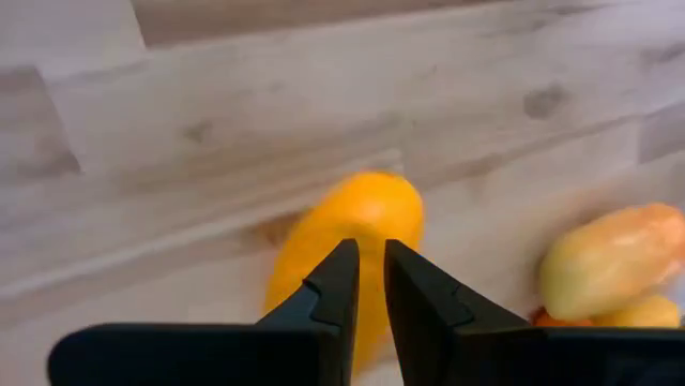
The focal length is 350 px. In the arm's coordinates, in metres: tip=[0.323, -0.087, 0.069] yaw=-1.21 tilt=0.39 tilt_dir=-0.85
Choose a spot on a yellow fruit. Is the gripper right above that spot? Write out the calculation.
Yellow fruit: pixel (614, 256)
Spot straight below the gripper: (308, 200)
Error right in the picture ≈ 0.190 m
Error up in the picture ≈ -0.045 m
Picture right, in the arm's axes = (cos(yaw), sin(yaw)) = (cos(-1.21), sin(-1.21)) = (0.353, -0.936)
Picture up, in the arm's axes = (-sin(yaw), cos(yaw)) = (0.936, 0.353)
Move = error right × picture right + error up × picture up = 0.190 × (0.353, -0.936) + (-0.045) × (0.936, 0.353) = (0.025, -0.194) m
New position = tip + move = (0.323, -0.087) + (0.025, -0.194) = (0.348, -0.281) m
Distance to move = √(0.025² + (-0.194)²) = 0.196 m
Lined up (within 0.02 m)? 0.196 ≥ 0.02, so no
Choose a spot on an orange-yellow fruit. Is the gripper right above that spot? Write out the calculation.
Orange-yellow fruit: pixel (653, 311)
Spot straight below the gripper: (308, 200)
Error right in the picture ≈ 0.248 m
Error up in the picture ≈ -0.098 m
Picture right, in the arm's axes = (cos(yaw), sin(yaw)) = (cos(-1.21), sin(-1.21)) = (0.353, -0.936)
Picture up, in the arm's axes = (-sin(yaw), cos(yaw)) = (0.936, 0.353)
Move = error right × picture right + error up × picture up = 0.248 × (0.353, -0.936) + (-0.098) × (0.936, 0.353) = (-0.004, -0.267) m
New position = tip + move = (0.323, -0.087) + (-0.004, -0.267) = (0.319, -0.354) m
Distance to move = √((-0.004)² + (-0.267)²) = 0.267 m
Lined up (within 0.02 m)? 0.267 ≥ 0.02, so no
